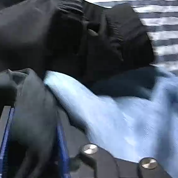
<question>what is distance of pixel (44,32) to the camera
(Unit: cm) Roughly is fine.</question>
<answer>12cm</answer>
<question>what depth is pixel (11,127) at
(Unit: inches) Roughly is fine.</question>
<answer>4in</answer>
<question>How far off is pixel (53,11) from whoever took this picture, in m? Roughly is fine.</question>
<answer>0.12m</answer>
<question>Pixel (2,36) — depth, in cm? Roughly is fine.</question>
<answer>12cm</answer>
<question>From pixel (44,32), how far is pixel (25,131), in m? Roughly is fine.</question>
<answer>0.07m</answer>
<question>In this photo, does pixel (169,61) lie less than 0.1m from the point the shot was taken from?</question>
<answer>no</answer>
